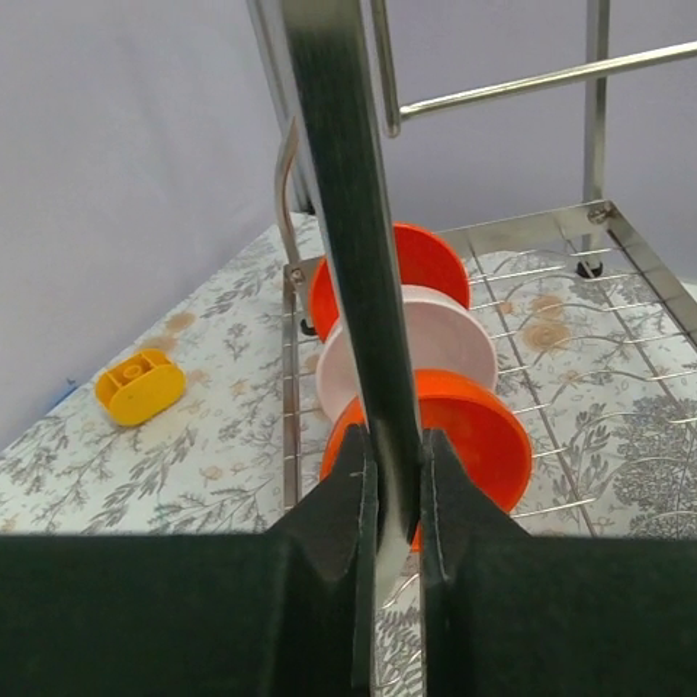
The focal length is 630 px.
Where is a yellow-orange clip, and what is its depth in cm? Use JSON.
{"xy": [140, 385], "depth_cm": 48.9}
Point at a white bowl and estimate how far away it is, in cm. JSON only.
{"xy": [434, 340], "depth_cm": 35.8}
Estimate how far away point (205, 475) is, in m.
0.460
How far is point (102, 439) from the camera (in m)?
0.501
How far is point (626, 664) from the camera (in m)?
0.030
